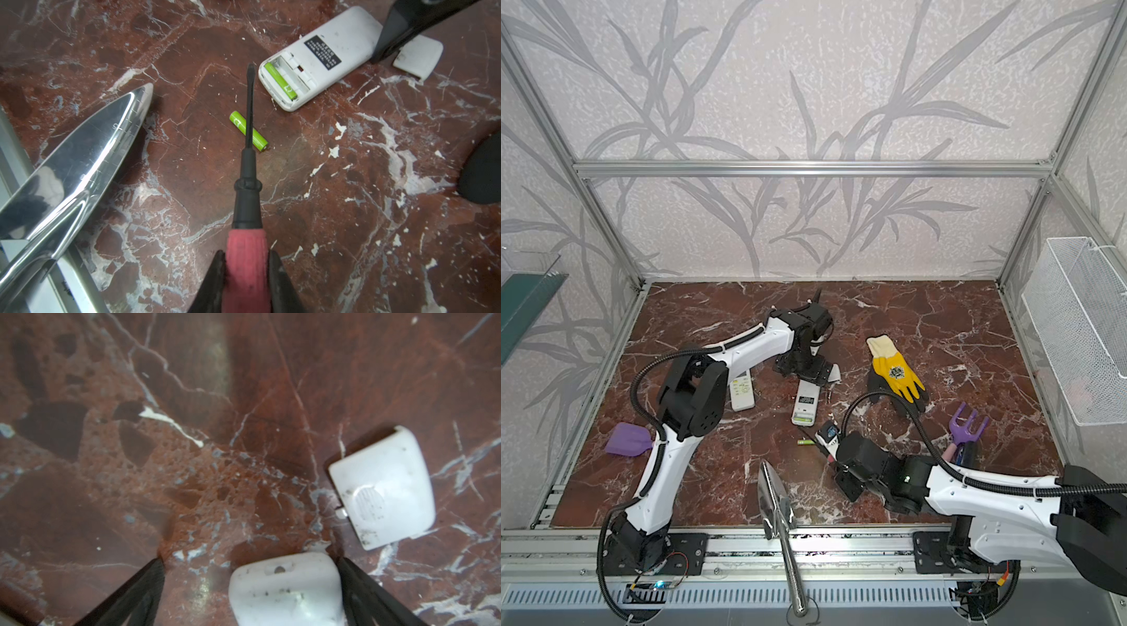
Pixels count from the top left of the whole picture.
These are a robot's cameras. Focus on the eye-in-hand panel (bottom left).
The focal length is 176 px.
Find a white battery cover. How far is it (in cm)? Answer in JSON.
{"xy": [382, 486], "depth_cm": 7.5}
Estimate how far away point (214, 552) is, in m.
0.09
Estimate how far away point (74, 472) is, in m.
0.08
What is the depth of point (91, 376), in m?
0.07
